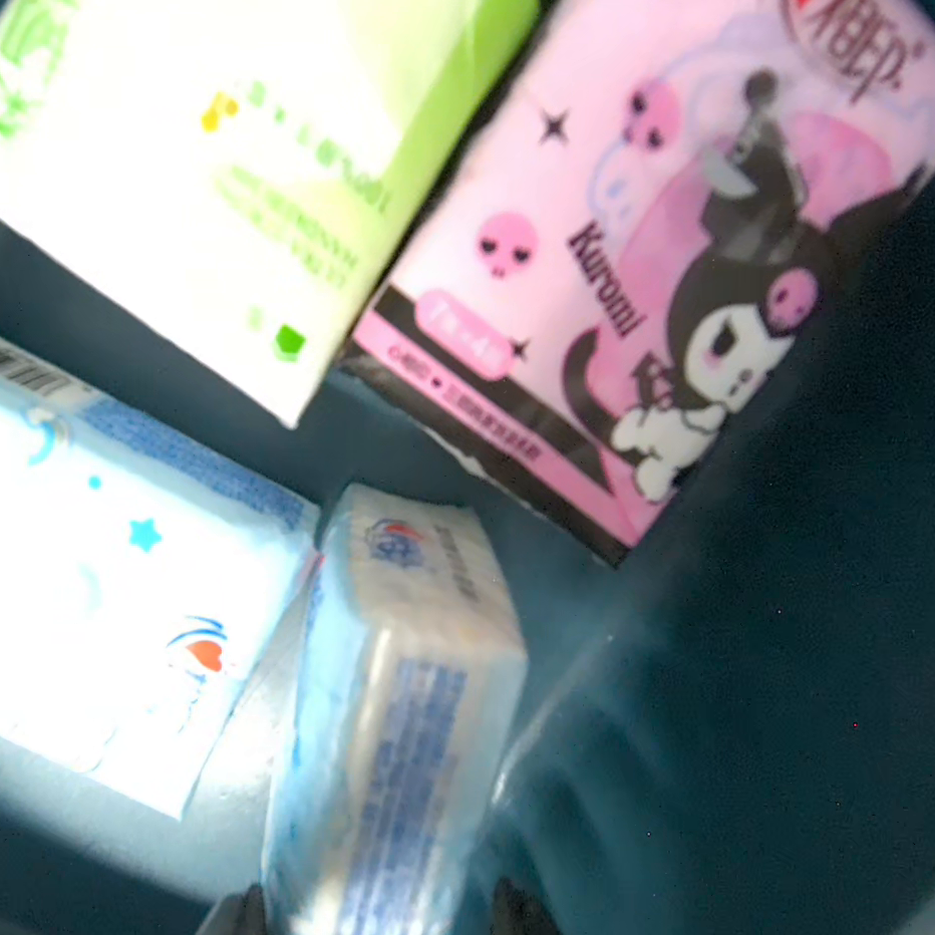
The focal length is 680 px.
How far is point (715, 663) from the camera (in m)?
0.116
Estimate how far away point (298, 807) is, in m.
0.087
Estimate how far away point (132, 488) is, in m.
0.096
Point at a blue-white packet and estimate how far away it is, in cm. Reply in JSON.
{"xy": [27, 557], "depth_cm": 9.8}
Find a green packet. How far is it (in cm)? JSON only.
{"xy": [228, 84], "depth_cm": 7.6}
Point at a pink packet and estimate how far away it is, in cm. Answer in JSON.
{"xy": [735, 105], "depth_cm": 7.9}
